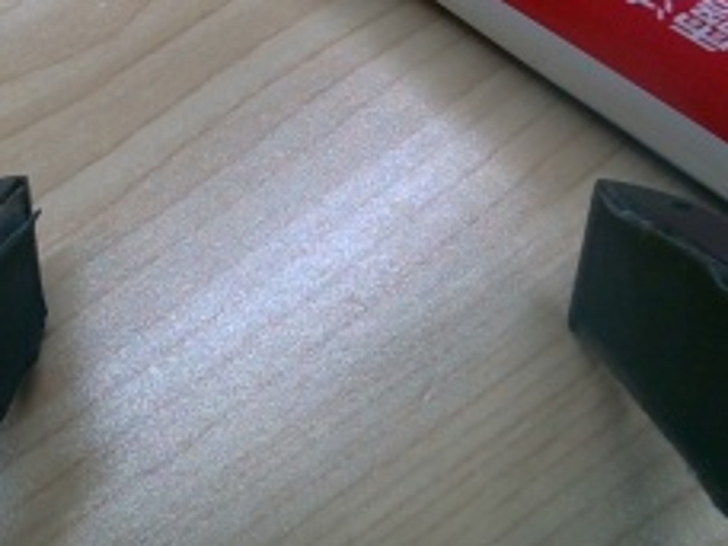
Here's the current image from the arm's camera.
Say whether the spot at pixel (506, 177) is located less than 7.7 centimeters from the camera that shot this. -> No.
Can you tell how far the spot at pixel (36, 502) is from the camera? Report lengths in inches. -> About 3.5 inches.
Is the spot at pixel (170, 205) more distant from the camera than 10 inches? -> No.
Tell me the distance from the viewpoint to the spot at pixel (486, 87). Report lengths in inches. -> About 4.9 inches.
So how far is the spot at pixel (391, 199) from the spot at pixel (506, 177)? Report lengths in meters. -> About 0.020 meters.
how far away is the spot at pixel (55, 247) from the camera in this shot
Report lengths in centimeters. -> About 10.2 centimeters.
